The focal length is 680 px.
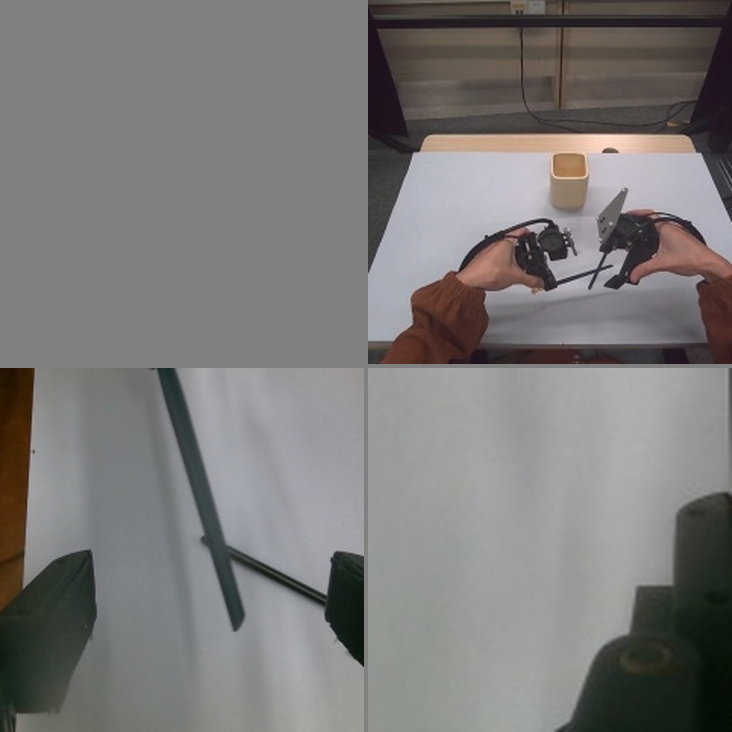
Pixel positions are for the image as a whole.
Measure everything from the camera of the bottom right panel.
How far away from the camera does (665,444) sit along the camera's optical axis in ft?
0.50

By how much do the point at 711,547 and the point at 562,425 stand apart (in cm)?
7.5

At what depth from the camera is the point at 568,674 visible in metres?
0.16

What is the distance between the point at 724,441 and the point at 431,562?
0.07 meters

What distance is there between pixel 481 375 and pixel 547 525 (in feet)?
0.12

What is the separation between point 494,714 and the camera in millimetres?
162

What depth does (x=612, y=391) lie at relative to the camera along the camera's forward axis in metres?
0.15

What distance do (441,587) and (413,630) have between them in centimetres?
1.1

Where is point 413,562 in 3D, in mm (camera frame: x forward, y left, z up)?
(160, 29, -2)

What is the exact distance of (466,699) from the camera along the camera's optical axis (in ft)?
0.53

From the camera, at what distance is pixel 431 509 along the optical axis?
15.8 cm

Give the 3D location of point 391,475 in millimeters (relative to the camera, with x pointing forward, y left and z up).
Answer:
(158, 34, 17)

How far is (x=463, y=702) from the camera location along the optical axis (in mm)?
162

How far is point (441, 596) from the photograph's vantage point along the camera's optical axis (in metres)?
0.16

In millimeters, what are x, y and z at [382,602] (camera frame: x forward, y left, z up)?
(161, 36, -11)

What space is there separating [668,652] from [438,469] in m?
0.10

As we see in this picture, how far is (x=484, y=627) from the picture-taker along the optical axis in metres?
0.16
